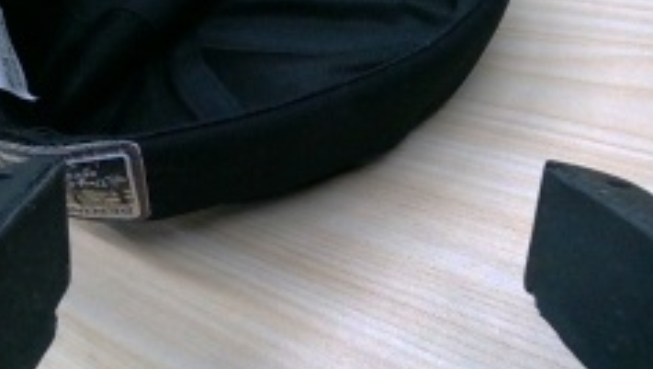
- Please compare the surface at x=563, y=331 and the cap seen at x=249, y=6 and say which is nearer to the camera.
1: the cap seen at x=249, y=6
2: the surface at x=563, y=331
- 2: the surface at x=563, y=331
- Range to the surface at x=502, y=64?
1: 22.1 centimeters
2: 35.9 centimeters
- 1: 22.1 centimeters
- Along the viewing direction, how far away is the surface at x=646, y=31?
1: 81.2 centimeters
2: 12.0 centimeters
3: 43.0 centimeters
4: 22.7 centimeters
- 4: 22.7 centimeters
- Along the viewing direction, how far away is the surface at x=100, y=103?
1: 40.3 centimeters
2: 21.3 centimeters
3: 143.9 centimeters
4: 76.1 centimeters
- 2: 21.3 centimeters
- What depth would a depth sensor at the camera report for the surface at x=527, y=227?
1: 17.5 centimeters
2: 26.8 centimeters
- 1: 17.5 centimeters
